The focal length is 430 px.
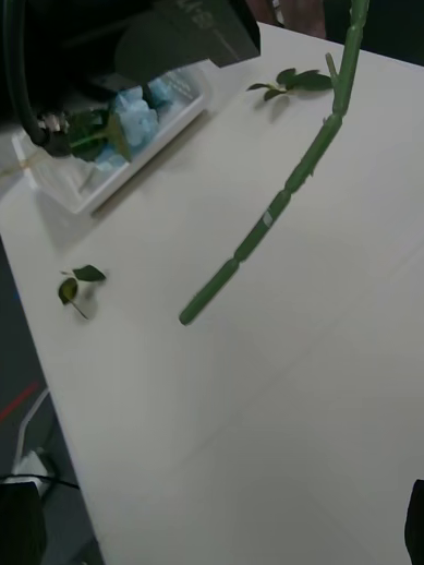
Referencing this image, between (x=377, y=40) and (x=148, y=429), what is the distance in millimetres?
1919

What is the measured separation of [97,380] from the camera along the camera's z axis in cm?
62.1

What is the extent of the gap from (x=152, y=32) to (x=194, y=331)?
1.446 ft

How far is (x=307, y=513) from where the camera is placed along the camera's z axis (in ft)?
1.32

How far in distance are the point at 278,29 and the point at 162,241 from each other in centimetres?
49.7

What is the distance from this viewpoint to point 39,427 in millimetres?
1716

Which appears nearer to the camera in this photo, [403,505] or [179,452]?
[403,505]

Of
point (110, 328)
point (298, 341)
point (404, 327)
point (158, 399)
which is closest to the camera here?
point (404, 327)

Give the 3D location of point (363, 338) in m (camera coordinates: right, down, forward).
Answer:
(0.162, 0.060, 0.457)

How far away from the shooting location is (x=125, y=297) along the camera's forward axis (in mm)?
676

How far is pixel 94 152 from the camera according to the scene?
809mm

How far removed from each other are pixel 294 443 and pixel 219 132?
546 millimetres

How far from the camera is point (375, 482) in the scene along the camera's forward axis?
0.39 m

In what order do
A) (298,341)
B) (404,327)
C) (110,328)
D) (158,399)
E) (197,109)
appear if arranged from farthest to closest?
(197,109) → (110,328) → (158,399) → (298,341) → (404,327)

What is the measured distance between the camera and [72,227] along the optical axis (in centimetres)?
85.1

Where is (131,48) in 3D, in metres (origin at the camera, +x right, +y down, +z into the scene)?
(-0.033, -0.095, 0.173)

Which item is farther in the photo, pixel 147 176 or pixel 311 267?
pixel 147 176

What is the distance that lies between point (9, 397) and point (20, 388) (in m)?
0.07

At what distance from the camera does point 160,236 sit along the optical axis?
704mm

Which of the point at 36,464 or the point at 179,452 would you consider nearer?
the point at 179,452

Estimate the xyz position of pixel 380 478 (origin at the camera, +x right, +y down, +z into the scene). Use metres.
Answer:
(0.154, 0.179, 0.387)

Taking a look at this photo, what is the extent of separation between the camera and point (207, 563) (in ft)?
1.40

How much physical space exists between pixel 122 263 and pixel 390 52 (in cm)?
161.5
